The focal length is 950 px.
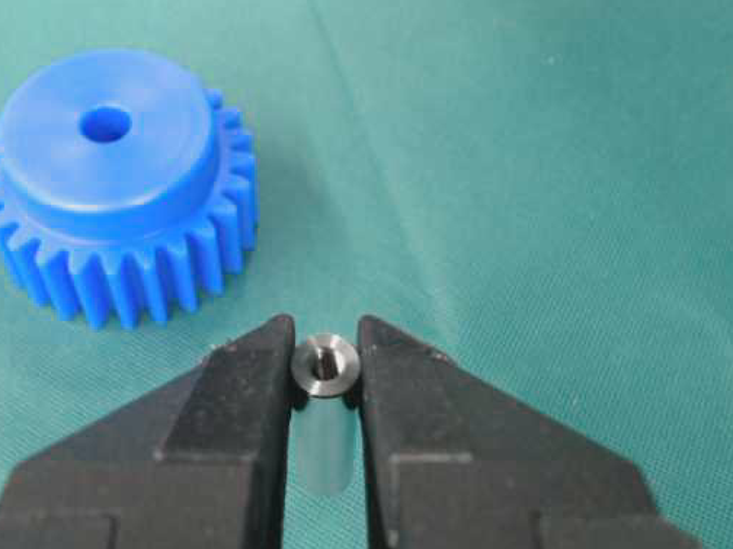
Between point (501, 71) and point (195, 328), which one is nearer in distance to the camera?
point (195, 328)

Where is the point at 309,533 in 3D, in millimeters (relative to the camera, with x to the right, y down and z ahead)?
(-15, 67, 240)

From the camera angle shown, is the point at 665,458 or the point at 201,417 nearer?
the point at 201,417

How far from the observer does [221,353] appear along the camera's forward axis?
128 millimetres

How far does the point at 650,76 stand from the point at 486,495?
0.927ft

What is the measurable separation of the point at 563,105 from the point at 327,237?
0.326 ft

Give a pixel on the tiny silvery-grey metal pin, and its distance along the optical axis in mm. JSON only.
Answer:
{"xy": [330, 363], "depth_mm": 140}

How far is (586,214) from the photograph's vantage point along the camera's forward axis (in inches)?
11.99

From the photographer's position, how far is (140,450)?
96 millimetres

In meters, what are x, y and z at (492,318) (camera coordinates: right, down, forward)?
(0.037, 0.013, 0.280)

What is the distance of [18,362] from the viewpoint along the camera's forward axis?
0.262 meters

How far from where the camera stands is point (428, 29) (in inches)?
13.73

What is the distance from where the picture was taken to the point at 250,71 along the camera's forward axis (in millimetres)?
332

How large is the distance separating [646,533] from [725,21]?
0.320 metres

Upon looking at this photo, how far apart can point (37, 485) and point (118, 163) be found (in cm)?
17.3

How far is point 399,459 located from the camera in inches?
3.96

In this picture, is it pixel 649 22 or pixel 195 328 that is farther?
pixel 649 22

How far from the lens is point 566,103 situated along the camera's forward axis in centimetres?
33.1
